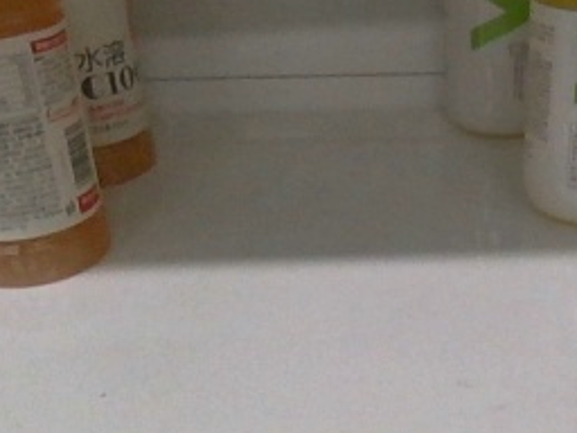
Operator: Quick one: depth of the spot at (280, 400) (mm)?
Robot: 318 mm
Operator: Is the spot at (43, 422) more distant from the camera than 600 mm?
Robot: No
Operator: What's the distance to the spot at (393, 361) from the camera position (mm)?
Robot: 333 mm
